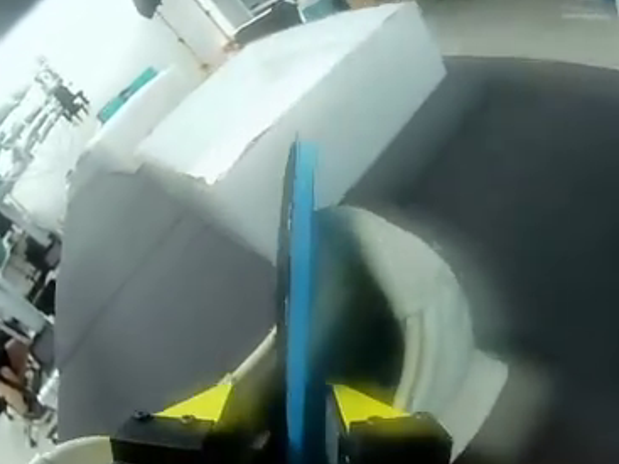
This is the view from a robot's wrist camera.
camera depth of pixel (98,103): 138.5in
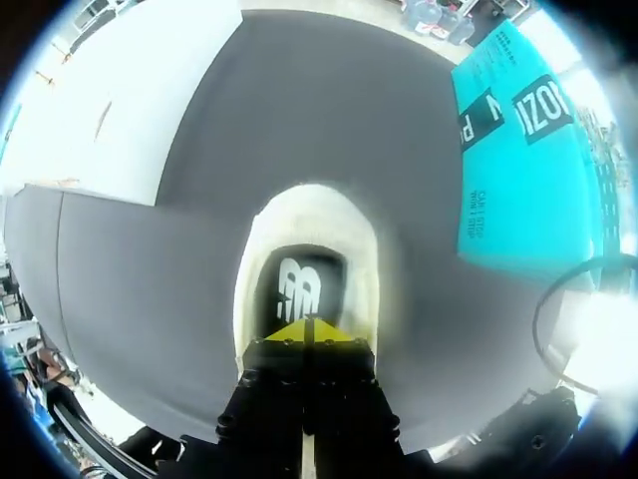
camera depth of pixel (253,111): 6.8in
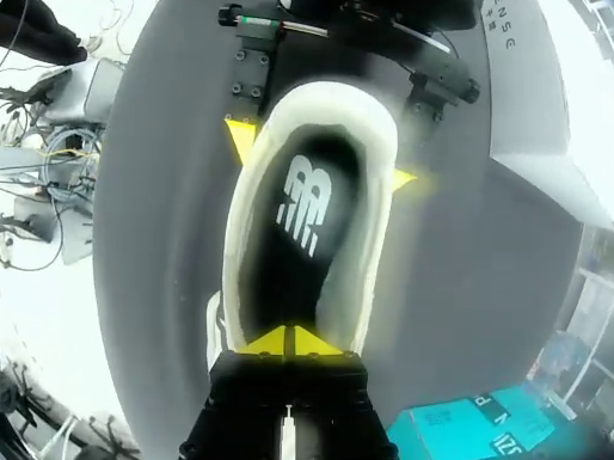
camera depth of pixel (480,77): 7.4in
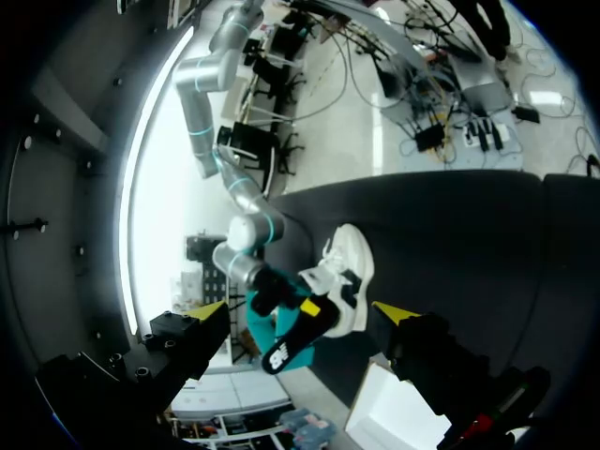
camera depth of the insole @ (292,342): 15.0in
